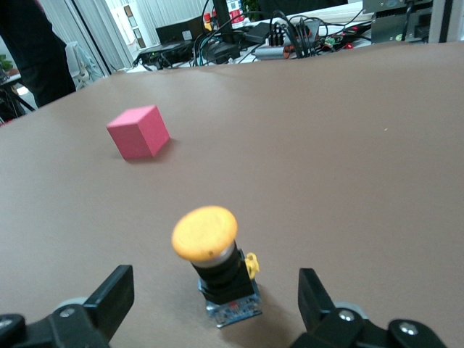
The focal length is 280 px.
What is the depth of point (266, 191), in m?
0.29
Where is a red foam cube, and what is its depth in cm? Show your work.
Pixel: (139, 133)
Edge pixels: (116, 145), (163, 121)
Apparent size = √((163 - 116)² + (145 - 121)²) = 53 px
Physical size ≈ 8.1 cm
Depth = focal length · physical size / apparent size = 280 · 8.1 / 53 = 42.8 cm
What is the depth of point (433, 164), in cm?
25.9
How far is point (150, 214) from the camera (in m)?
0.32
